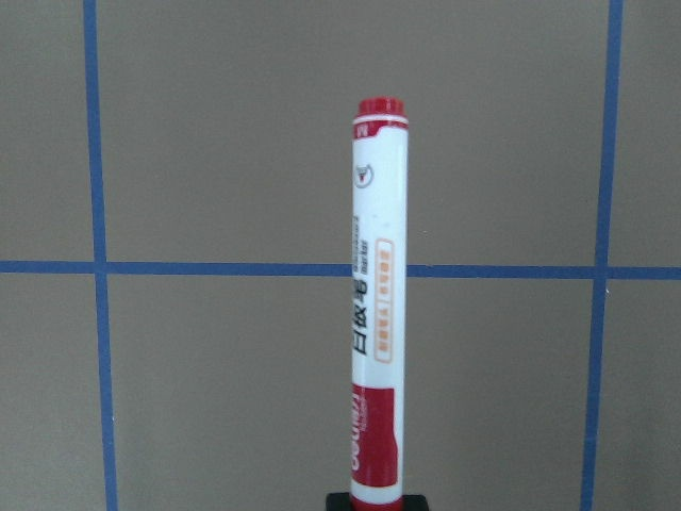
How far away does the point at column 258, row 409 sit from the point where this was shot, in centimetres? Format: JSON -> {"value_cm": 41.2}
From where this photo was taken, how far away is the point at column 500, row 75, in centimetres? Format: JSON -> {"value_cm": 37.2}
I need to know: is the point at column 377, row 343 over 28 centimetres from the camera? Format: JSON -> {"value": false}
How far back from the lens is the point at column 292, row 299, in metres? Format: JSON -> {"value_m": 0.400}
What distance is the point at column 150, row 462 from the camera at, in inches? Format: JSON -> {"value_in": 16.6}
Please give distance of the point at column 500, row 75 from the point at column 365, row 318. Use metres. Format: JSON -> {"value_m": 0.313}
